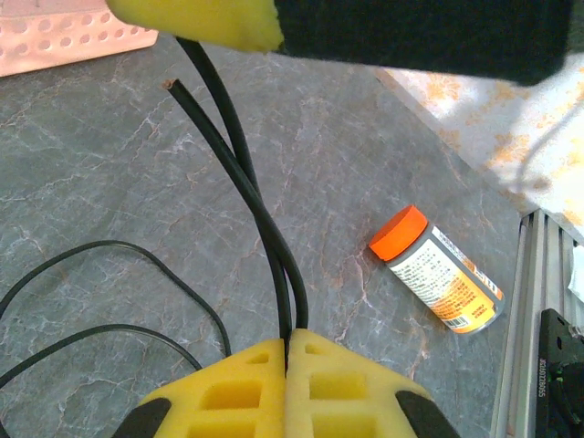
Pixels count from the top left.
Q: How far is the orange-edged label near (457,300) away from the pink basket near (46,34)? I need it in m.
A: 0.348 m
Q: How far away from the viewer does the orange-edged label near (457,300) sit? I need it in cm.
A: 28.1 cm
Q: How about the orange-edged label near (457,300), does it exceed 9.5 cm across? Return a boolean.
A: false
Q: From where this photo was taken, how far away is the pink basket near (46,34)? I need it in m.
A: 0.231 m
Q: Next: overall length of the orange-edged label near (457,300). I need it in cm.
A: 7.8 cm
